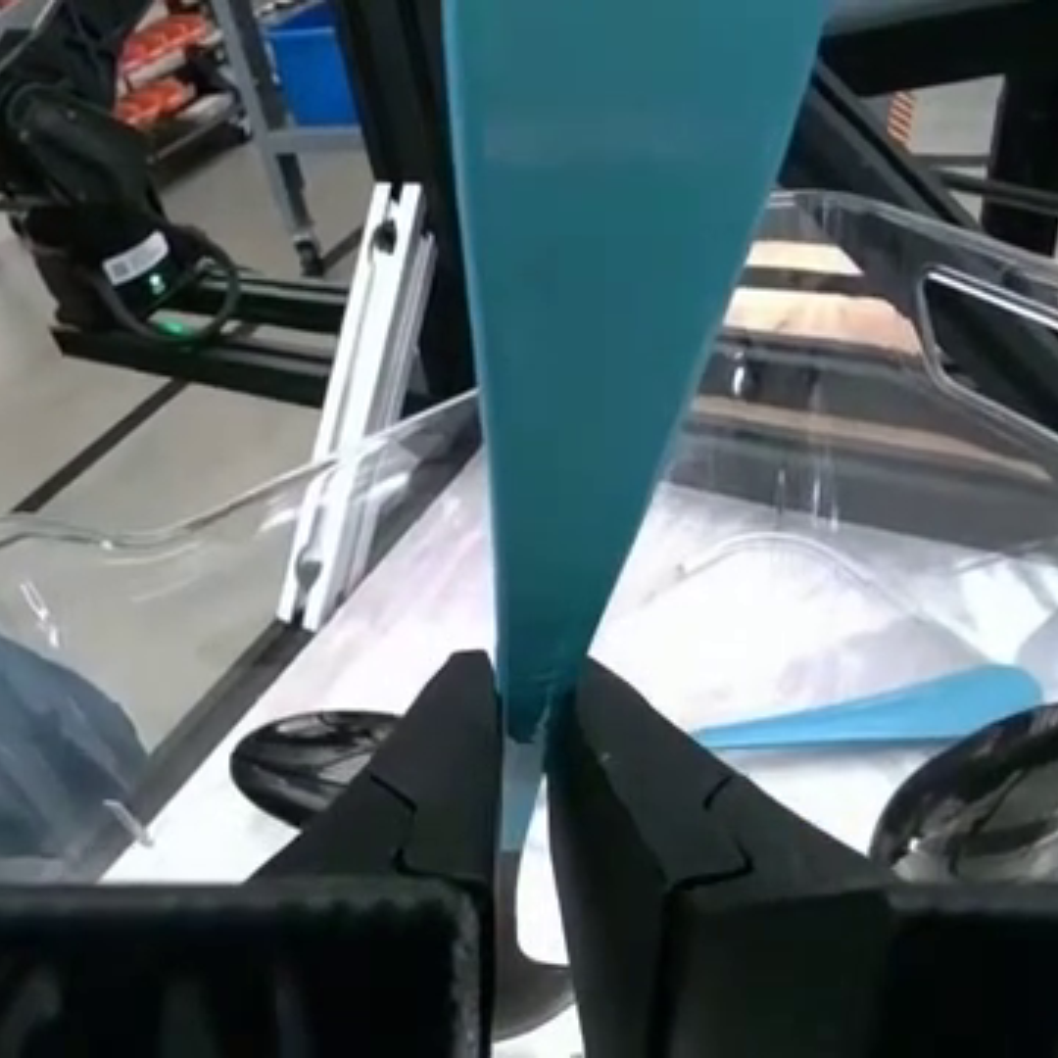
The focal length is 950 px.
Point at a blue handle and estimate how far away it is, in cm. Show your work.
Location: (936, 709)
Edge pixels: (761, 749), (1040, 687)
Apparent span = √((1040 − 761)² + (749 − 687)²) = 286 px
True span ≈ 7.2 cm
Depth = focal length × true span ÷ apparent span = 950 × 7.2 ÷ 286 = 23.9 cm
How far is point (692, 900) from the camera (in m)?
0.06
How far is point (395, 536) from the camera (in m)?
0.34
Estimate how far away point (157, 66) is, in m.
3.08
